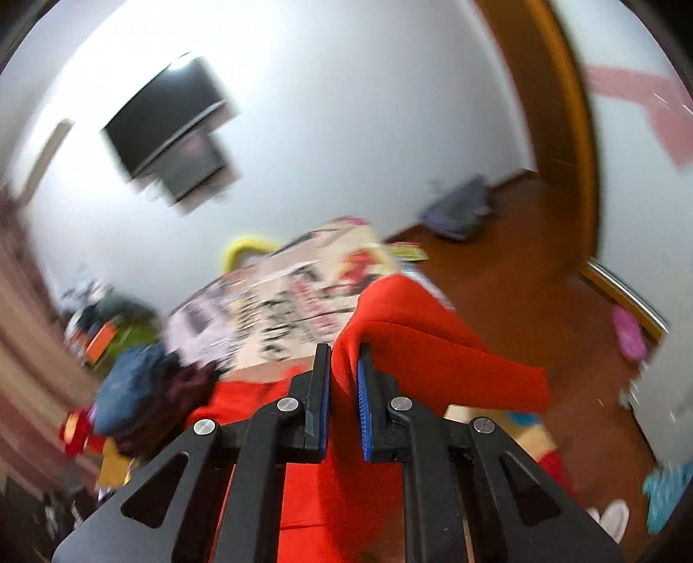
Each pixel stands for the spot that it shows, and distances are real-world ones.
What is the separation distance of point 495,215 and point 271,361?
4.971 ft

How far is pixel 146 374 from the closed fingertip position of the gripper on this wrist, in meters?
0.49

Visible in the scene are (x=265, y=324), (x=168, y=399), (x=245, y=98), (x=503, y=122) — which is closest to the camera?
(x=168, y=399)

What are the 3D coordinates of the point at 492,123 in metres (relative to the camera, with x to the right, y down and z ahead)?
(1.028, -1.098, 1.322)

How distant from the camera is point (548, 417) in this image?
21.60 inches

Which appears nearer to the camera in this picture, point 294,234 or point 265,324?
point 265,324

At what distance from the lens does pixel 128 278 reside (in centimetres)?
147.6

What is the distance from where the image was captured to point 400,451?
63mm

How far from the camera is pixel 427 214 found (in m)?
1.38

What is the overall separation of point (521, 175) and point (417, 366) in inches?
83.47

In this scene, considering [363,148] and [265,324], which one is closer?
[265,324]

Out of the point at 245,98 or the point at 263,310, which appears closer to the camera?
the point at 263,310

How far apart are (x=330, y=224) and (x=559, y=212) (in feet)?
4.44

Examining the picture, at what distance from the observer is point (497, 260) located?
1131 millimetres

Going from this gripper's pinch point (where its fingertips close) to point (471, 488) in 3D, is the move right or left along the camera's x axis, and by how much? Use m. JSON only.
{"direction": "right", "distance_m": 0.035}

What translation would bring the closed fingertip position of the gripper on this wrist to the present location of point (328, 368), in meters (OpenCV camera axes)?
(-0.005, -0.004, -0.026)

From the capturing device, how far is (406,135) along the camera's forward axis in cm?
133.9

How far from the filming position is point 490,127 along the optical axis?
133.9cm

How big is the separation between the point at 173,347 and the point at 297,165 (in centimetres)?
110.9

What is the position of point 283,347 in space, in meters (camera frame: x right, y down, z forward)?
(-0.116, 0.124, 0.542)

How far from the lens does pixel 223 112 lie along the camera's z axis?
1115 millimetres

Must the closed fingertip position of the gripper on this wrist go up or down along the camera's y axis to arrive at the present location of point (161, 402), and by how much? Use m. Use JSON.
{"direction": "down", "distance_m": 0.187}

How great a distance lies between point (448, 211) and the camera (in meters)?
1.29

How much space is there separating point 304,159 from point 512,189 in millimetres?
1419

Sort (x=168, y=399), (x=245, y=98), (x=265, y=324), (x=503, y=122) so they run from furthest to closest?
(x=503, y=122)
(x=245, y=98)
(x=265, y=324)
(x=168, y=399)

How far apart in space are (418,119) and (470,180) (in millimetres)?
472

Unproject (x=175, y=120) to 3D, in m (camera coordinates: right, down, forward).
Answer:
(-0.871, -0.891, 1.020)
